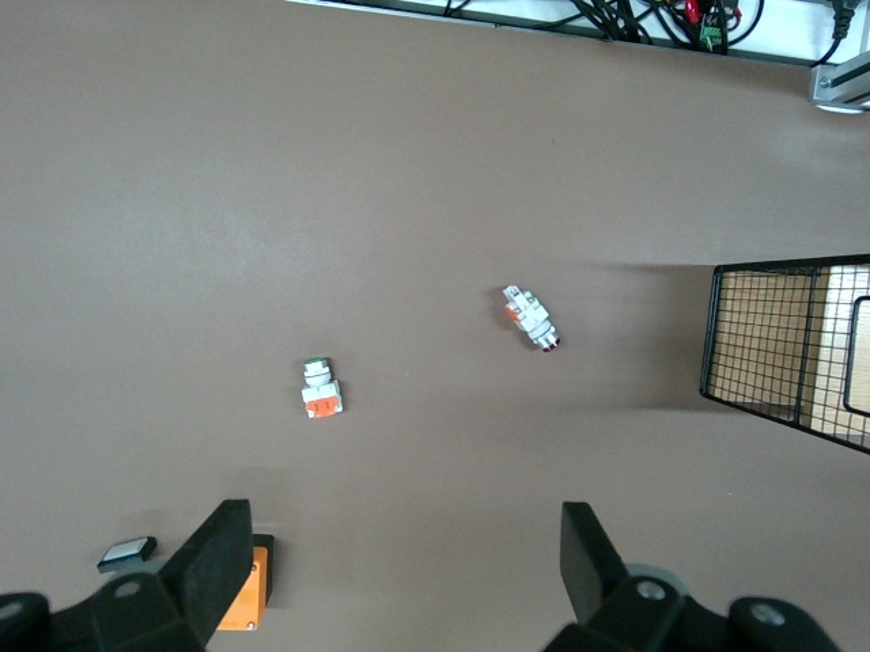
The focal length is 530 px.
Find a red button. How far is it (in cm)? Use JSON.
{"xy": [530, 317], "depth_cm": 57.5}
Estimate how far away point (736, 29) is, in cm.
61.1
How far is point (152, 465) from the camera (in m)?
0.594
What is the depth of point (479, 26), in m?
0.581
